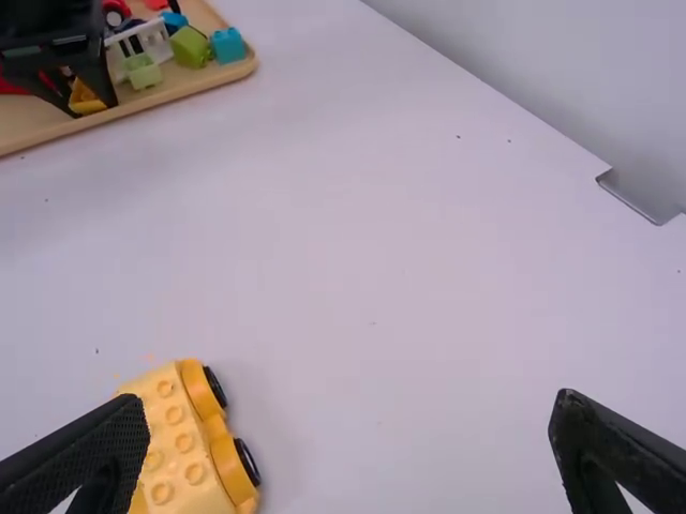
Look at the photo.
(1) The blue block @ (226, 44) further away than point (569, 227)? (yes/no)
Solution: Yes.
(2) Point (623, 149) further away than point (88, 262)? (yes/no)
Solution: Yes.
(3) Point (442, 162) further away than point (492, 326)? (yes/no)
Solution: Yes.
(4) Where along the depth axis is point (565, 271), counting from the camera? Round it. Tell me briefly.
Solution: The camera depth at point (565, 271) is 31 cm.
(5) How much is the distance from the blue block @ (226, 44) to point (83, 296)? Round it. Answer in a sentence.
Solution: The distance from the blue block @ (226, 44) to point (83, 296) is 32 cm.
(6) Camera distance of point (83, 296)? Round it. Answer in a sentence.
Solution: Relative to the camera, point (83, 296) sits at a depth of 30 cm.
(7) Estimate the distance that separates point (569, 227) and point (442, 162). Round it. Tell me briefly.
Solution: The straight-line distance between point (569, 227) and point (442, 162) is 12 cm.
